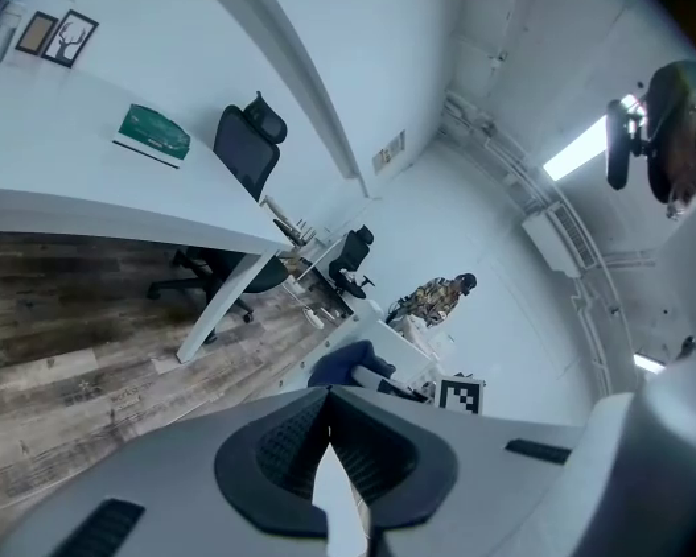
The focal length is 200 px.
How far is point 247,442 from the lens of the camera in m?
0.054

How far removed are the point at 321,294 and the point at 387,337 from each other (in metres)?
2.374

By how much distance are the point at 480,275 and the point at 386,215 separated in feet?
5.156

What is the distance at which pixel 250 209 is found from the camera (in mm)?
523

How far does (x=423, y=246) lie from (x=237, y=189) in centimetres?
261.0

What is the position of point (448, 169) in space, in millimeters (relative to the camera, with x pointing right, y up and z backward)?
(1492, 1613, -2659)

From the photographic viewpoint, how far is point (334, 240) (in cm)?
296.8

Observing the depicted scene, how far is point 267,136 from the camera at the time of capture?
950 mm

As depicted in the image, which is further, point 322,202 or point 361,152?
point 322,202

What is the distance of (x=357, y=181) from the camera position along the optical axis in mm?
2430

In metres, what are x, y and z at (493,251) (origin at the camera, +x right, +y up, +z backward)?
(2.057, 0.409, -2.544)

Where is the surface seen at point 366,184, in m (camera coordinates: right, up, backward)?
(0.246, 1.195, -2.431)

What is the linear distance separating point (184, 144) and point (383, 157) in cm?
239.3

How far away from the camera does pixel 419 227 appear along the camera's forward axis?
9.099ft

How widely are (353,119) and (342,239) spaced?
163.2 cm

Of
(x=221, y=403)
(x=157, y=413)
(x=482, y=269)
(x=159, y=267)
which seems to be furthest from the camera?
(x=482, y=269)

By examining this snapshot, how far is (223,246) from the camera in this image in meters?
0.392

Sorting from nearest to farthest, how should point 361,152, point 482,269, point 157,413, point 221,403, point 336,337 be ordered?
point 336,337 < point 157,413 < point 221,403 < point 361,152 < point 482,269

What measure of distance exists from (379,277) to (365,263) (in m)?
0.300

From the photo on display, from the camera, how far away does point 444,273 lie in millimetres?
2687

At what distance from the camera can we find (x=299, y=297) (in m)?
2.105

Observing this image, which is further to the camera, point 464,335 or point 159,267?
point 464,335

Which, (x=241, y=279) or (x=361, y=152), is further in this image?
(x=361, y=152)
